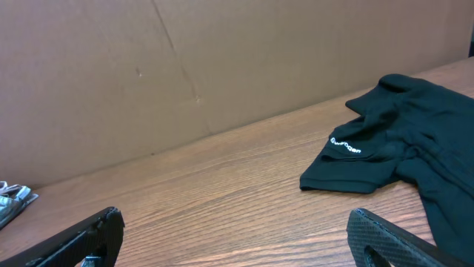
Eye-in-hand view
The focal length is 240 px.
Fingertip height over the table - 7 in
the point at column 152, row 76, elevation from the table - 8 in
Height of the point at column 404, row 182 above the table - 0 in
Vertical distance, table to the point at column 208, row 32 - 10 in
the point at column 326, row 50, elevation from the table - 5 in
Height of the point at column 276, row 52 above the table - 6 in
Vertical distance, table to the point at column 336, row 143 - 1 in
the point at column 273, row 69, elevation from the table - 5 in
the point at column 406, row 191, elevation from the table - 0 in
